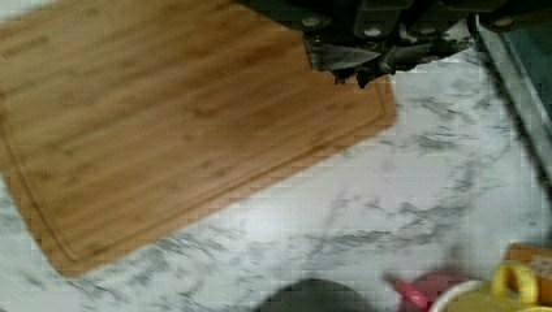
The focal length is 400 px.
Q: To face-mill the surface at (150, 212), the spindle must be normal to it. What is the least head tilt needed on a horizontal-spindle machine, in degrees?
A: 88
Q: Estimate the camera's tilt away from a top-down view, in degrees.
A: 7
